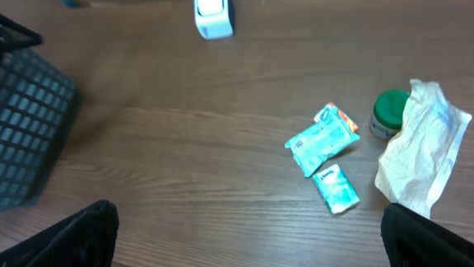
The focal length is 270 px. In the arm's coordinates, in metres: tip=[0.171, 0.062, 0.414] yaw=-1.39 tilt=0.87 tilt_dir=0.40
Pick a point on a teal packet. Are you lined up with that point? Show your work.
Teal packet: at (333, 185)
Going straight down, the gripper lands at: (313, 230)
Offset right in the picture ≈ 0.042 m
Offset up in the picture ≈ 0.075 m
Picture right, in the arm's axes = (cos(yaw), sin(yaw)) = (cos(-1.39), sin(-1.39)) = (0.180, -0.984)
Picture up, in the arm's axes = (-sin(yaw), cos(yaw)) = (0.984, 0.180)
Move = offset right * picture right + offset up * picture up = 0.042 * (0.180, -0.984) + 0.075 * (0.984, 0.180) = (0.081, -0.028) m
Goal = tip + move = (0.171, 0.062) + (0.081, -0.028) = (0.252, 0.034) m
Distance to move = sqrt(0.081^2 + (-0.028)^2) = 0.086 m
Lined up (within 0.02 m)? 0.086 >= 0.02, so no
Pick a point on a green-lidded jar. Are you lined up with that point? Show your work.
Green-lidded jar: at (390, 105)
Going straight down, the gripper lands at: (313, 230)
Offset right in the picture ≈ 0.145 m
Offset up in the picture ≈ 0.193 m
Picture right, in the arm's axes = (cos(yaw), sin(yaw)) = (cos(-1.39), sin(-1.39)) = (0.180, -0.984)
Picture up, in the arm's axes = (-sin(yaw), cos(yaw)) = (0.984, 0.180)
Move = offset right * picture right + offset up * picture up = 0.145 * (0.180, -0.984) + 0.193 * (0.984, 0.180) = (0.216, -0.108) m
Goal = tip + move = (0.171, 0.062) + (0.216, -0.108) = (0.387, -0.046) m
Distance to move = sqrt(0.216^2 + (-0.108)^2) = 0.241 m
Lined up (within 0.02 m)? 0.241 >= 0.02, so no
